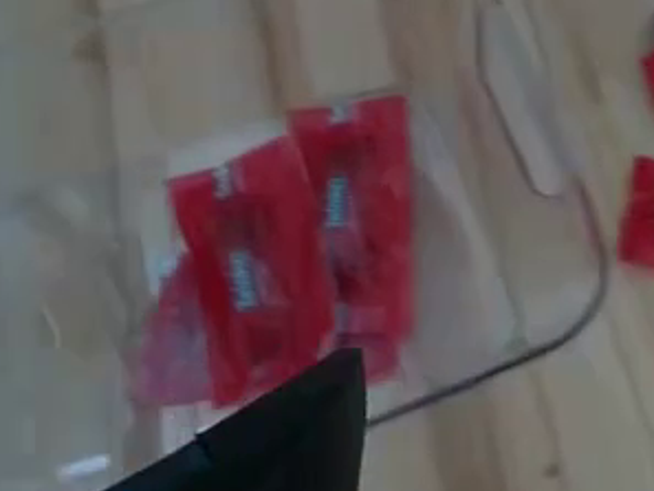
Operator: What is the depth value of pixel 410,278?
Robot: 30.2 centimeters
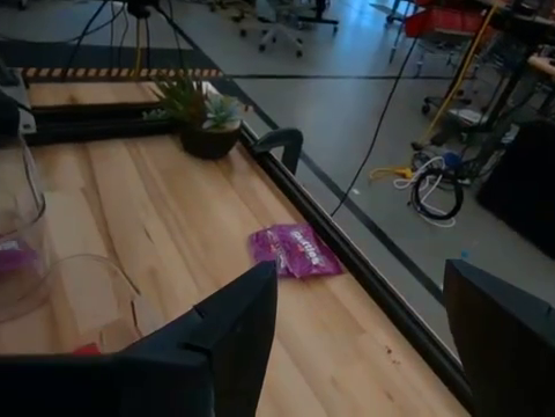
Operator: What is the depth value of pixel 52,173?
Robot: 50.3 centimeters
